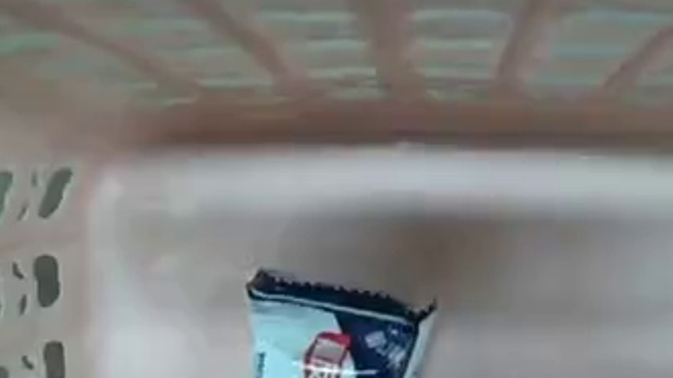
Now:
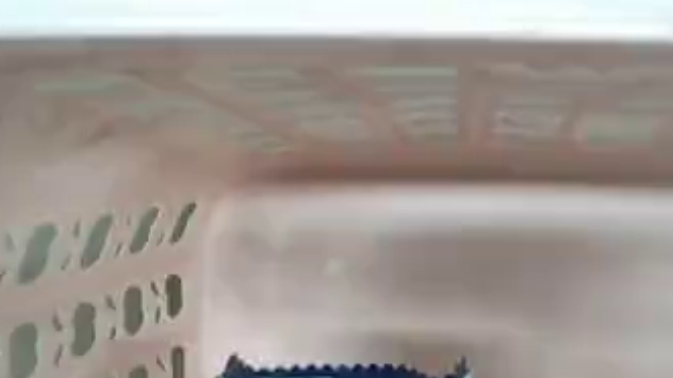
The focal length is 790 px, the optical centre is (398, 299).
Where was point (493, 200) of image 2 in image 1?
[431, 165]
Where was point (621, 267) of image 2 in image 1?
[582, 244]
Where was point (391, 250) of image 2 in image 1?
[313, 225]
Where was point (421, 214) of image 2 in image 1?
[348, 182]
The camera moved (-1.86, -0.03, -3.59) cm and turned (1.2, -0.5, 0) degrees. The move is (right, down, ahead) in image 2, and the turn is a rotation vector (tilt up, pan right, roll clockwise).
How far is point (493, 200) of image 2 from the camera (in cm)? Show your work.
Match in image 1: (431, 165)
Lens distortion: small
Corrected for the turn = (431, 165) rotated by (-1.2, 0.5, 0) degrees = (438, 182)
Disparity in x = 438 - 493 = -55 px
Pixels from centre = 438 - 398 = 40 px
Depth = (focal length × move right - pixels from centre × move ahead) / disparity = (790 × (-1.86) - 40 × (-3.59)) / (-55) = (-1469.4 - (-143.6)) / (-55) = -1325.8 / (-55) = 24.1 cm
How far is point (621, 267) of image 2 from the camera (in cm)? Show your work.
Match in image 1: (582, 244)
Lens distortion: small
Corrected for the turn = (582, 244) rotated by (-1.2, 0.5, 0) degrees = (589, 261)
Disparity in x = 589 - 621 = -32 px
Pixels from centre = 589 - 398 = 191 px
Depth = (focal length × move right - pixels from centre × move ahead) / disparity = (790 × (-1.86) - 191 × (-3.59)) / (-32) = (-1469.4 - (-685.69)) / (-32) = -783.71 / (-32) = 24.5 cm
